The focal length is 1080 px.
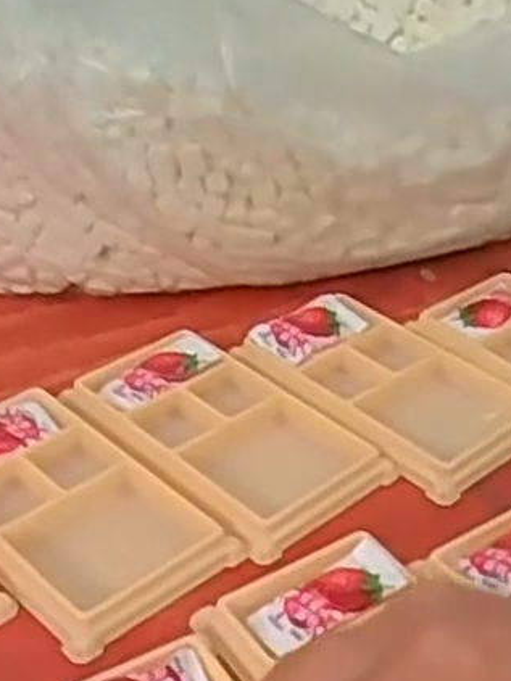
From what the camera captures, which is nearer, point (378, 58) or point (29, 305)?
point (378, 58)

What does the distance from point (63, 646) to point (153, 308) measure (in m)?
0.220

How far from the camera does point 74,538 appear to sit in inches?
16.27

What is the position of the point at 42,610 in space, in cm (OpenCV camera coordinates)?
(-7.7, 9.8, 38.5)

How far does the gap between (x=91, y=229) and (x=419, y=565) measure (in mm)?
236

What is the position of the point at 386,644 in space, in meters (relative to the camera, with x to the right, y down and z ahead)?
(0.033, 0.076, 0.267)

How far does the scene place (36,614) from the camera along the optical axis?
38.6 cm

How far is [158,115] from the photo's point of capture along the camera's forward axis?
0.499 meters

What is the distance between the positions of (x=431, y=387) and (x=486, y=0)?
0.952ft

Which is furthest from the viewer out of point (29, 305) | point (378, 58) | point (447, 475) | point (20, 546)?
point (29, 305)

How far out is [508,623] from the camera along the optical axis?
0.265m

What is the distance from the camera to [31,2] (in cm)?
50.8

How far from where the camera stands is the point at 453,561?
40.3cm

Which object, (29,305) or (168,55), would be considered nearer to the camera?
(168,55)

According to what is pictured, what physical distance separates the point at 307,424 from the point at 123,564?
108 mm

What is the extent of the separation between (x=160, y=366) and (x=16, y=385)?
0.068m

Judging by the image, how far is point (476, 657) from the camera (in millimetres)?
257

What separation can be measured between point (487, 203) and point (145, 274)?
0.585ft

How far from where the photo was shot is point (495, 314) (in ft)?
1.762

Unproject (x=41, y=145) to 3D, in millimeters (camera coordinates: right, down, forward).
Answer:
(-100, -90, 507)

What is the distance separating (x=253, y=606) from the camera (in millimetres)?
385

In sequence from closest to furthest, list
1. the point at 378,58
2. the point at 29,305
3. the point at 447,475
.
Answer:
the point at 447,475
the point at 378,58
the point at 29,305

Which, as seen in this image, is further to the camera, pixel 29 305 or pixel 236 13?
pixel 29 305
